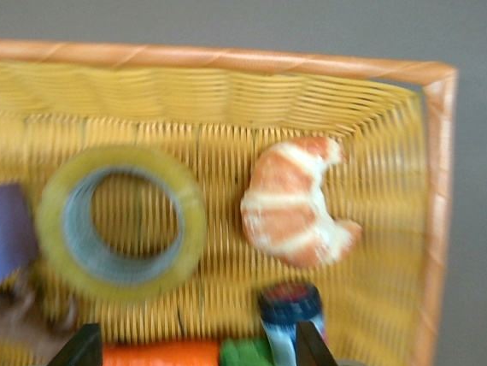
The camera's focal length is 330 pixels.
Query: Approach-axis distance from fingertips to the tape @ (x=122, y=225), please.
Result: 110 mm
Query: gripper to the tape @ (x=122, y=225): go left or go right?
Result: Left
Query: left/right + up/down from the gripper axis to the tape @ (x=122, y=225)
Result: 69 mm left, then 32 mm up
